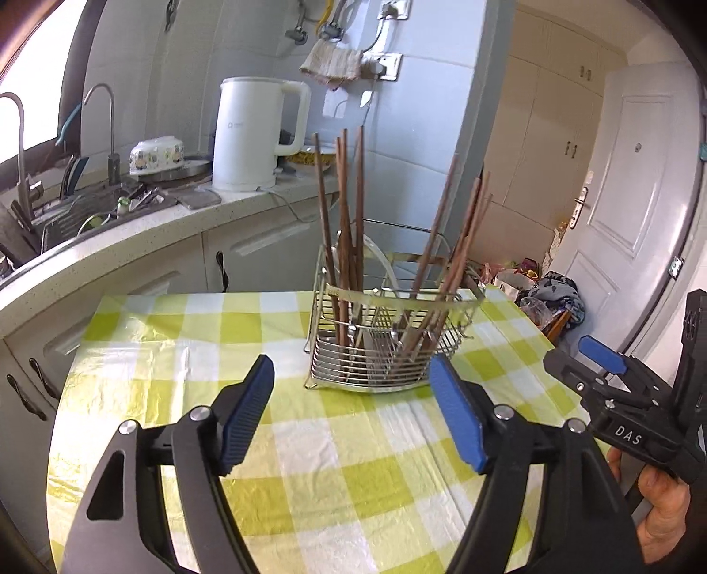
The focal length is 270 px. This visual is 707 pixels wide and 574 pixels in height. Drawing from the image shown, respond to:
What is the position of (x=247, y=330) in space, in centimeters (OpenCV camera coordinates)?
(-13.9, 5.2, 34.3)

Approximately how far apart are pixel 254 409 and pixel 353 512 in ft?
0.594

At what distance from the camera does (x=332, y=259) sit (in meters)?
0.242

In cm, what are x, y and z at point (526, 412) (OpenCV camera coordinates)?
(24.8, 17.4, 30.2)

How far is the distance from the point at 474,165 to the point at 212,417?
0.910 m

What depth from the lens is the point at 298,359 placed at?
1.064 ft

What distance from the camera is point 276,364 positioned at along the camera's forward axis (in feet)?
1.016

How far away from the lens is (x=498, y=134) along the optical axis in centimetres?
178.6

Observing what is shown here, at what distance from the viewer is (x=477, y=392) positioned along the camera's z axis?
0.090 m

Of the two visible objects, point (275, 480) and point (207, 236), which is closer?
point (275, 480)

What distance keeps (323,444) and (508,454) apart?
22.2 cm

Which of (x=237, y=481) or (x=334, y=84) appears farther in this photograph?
(x=334, y=84)

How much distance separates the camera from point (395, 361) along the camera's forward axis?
0.931 feet

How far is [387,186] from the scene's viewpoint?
2.349ft

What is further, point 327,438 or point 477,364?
point 477,364

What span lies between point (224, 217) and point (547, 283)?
1.548 meters

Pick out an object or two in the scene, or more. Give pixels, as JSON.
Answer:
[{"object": "caddy", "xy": [389, 340]}]

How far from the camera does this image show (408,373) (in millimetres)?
288
